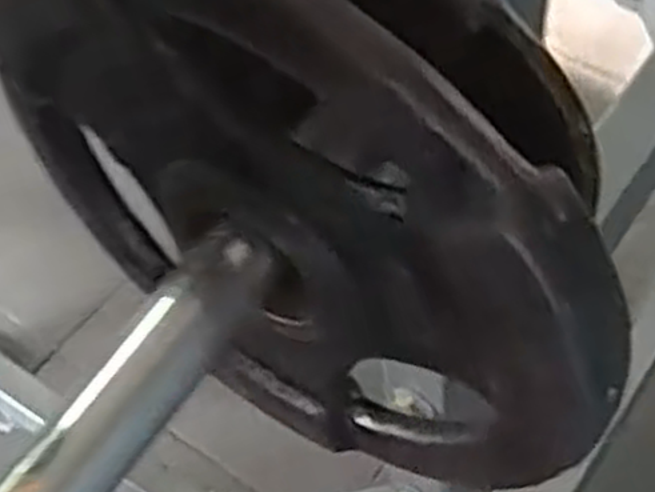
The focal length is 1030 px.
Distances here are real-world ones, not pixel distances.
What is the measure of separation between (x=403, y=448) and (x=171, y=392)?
4.90 inches

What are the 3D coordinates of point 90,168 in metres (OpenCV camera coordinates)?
(-0.089, -0.029, 0.388)

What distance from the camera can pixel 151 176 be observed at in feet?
1.150

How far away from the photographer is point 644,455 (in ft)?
4.572

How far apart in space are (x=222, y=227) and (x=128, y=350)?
0.052 m

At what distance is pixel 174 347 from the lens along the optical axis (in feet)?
0.999

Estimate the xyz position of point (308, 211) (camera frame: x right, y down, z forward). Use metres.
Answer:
(-0.006, -0.010, 0.301)

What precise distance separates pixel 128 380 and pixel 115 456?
0.022 meters

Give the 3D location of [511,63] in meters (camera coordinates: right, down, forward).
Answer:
(0.054, -0.053, 0.308)

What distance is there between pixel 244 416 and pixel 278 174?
116.8cm

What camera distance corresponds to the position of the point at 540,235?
245 mm

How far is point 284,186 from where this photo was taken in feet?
0.974

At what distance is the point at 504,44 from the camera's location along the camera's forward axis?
305 millimetres

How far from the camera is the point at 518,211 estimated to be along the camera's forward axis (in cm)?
24.6

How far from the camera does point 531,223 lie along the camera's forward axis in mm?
245

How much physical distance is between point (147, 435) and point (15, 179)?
4.595 ft

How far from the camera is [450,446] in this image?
0.369 meters
